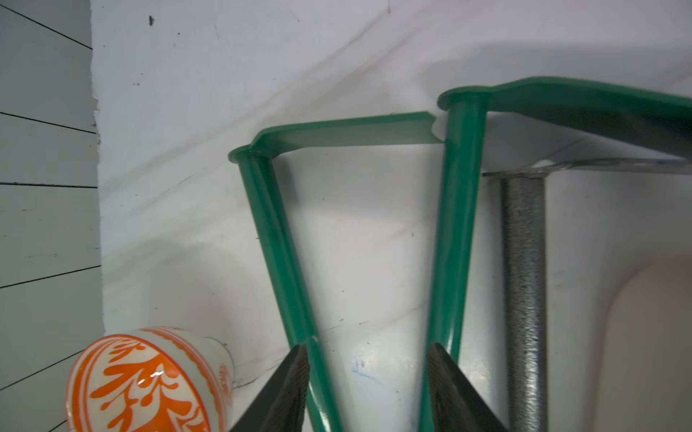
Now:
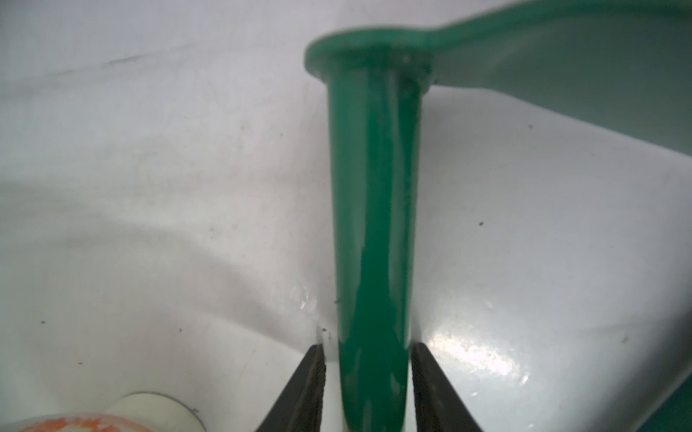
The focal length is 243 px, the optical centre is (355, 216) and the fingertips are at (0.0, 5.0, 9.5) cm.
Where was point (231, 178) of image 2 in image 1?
[224, 211]
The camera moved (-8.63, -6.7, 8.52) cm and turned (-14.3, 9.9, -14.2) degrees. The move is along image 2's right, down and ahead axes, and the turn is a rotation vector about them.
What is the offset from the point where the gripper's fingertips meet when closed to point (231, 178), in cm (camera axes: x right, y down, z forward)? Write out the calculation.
In image 1: (224, 211)
Lens distortion: small
Corrected for the turn = (224, 211) rotated by (14.3, -9.9, 14.2) degrees = (168, 100)
Parallax in y = 100 - 178 = -78 px
Pixels from centre = 100 - 216 = -116 px
Depth = (focal length * move down - pixels from centre * move ahead) / parallax = (243 * (-6.7) - (-116) * 8.52) / (-78) = (-1628.1 - (-988.32)) / (-78) = -639.78 / (-78) = 8.2 cm
Right of the camera = (x - centre x) * depth / focal length = (231 - 355) * 8.2 / 243 = -4.2 cm
Down from the camera = (y - centre y) * depth / focal length = (178 - 216) * 8.2 / 243 = -1.3 cm
Offset = (right, down, depth) - fingertips = (-4.2, -1.3, 8.2) - (0.0, 5.0, 9.5) = (-4.2, -6.3, -1.3) cm
Between the fingers? no
